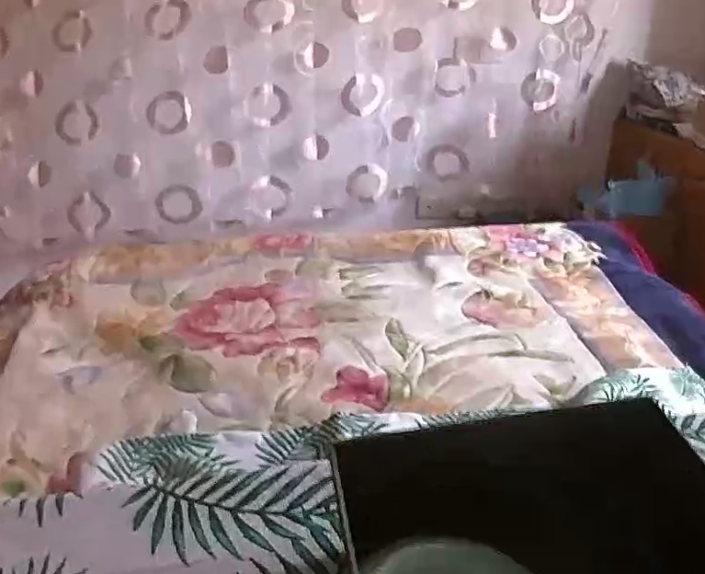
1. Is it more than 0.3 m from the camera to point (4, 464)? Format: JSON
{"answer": true}
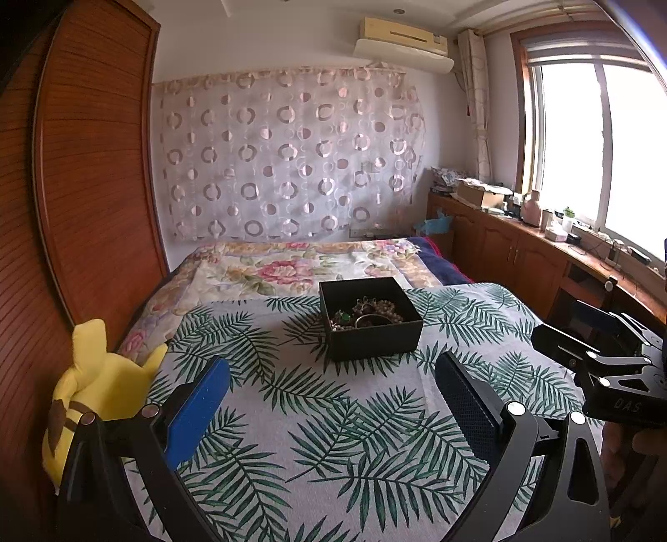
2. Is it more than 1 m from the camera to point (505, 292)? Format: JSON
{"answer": false}
